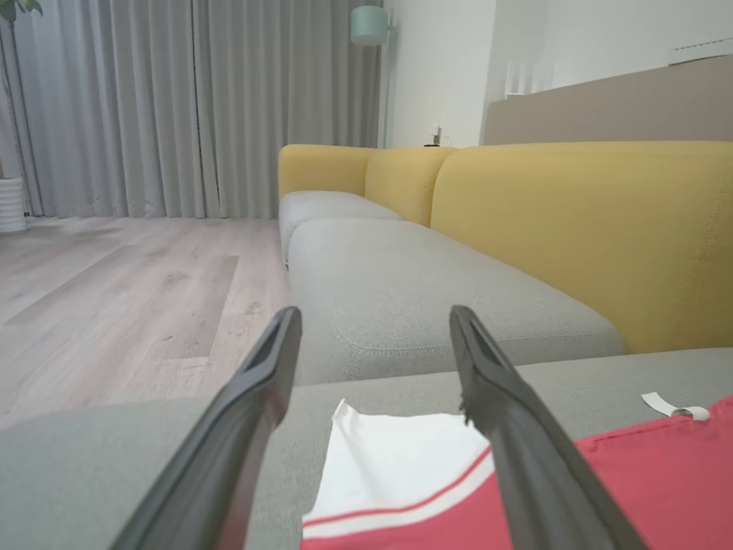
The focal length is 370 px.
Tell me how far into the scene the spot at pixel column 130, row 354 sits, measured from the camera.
111.6 centimetres
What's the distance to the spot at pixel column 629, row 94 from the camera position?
104.1 centimetres
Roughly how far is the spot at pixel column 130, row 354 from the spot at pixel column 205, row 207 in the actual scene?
254.7 centimetres
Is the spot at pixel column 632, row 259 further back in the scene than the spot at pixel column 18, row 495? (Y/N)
Y
